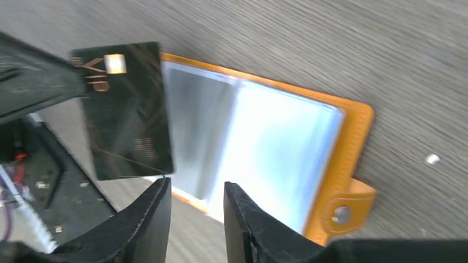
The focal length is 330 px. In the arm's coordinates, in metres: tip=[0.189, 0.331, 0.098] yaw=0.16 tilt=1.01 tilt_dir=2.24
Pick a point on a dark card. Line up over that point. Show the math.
Dark card: at (123, 101)
Where the gripper would land: (263, 173)
Gap right in the image: about -0.066 m
Gap up in the image: about 0.044 m
Image right, in the arm's axes = (cos(yaw), sin(yaw)) = (cos(0.16), sin(0.16)) = (0.987, 0.159)
Image up, in the arm's axes = (-sin(yaw), cos(yaw)) = (-0.159, 0.987)
Move = gap right * image right + gap up * image up = -0.066 * (0.987, 0.159) + 0.044 * (-0.159, 0.987) = (-0.072, 0.033) m
Goal = tip + move = (0.189, 0.331) + (-0.072, 0.033) = (0.117, 0.364) m
Length of the move = sqrt((-0.072)^2 + 0.033^2) = 0.079 m
Already lined up (within 0.02 m)? 0.079 >= 0.02, so no
